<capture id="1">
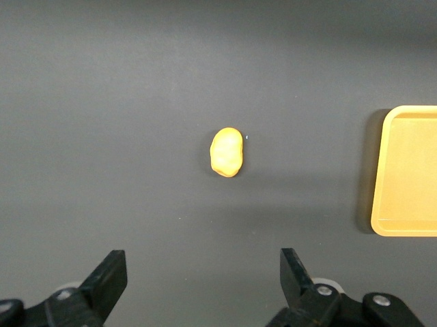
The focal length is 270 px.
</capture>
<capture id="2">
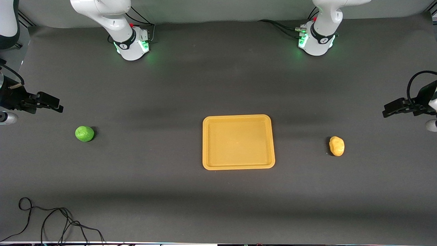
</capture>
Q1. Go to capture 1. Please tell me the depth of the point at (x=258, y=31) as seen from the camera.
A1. Approximately 48.9 centimeters.

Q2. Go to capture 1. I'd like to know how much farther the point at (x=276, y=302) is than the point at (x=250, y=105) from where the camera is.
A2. Estimated 8.9 centimeters.

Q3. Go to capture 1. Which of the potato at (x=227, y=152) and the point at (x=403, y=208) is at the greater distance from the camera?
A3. The point at (x=403, y=208) is more distant.

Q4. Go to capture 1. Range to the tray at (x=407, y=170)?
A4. The depth is 53.9 centimeters.

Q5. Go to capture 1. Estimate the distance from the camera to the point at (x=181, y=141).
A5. About 53.0 centimeters.

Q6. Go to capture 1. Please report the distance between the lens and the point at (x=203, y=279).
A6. About 59.2 centimeters.

